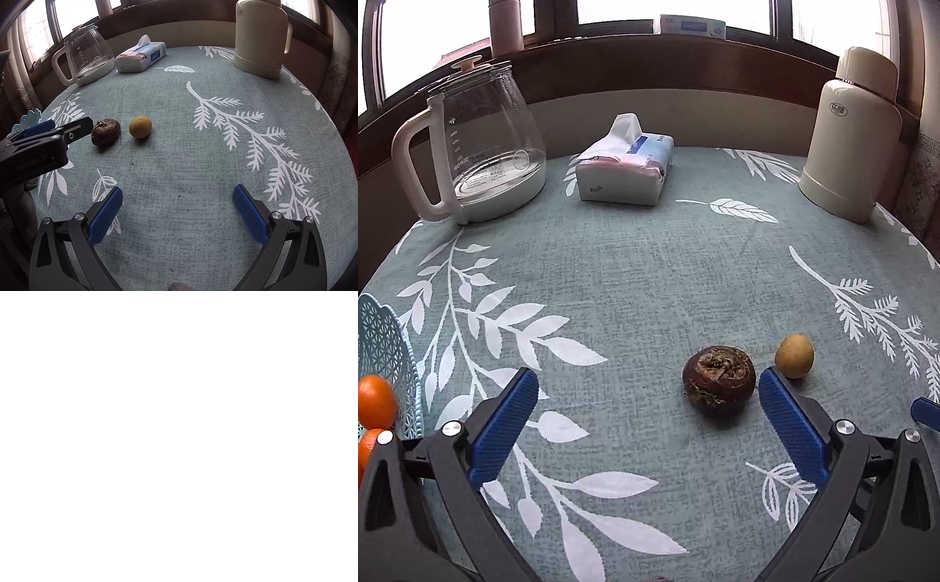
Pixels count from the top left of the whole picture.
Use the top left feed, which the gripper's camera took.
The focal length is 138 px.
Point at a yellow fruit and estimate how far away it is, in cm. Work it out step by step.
Pixel: (140, 126)
Edge pixels: (129, 132), (151, 122)
Span in pixels = √((151 − 129)² + (132 − 122)²) = 24 px
Real span ≈ 2.8 cm
Depth = focal length × real span / span in pixels = 138 × 2.8 / 24 = 16.1 cm
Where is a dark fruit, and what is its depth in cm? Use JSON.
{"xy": [106, 132], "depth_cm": 15.1}
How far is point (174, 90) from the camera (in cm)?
20.8
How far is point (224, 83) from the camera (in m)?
0.206
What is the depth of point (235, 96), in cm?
18.4
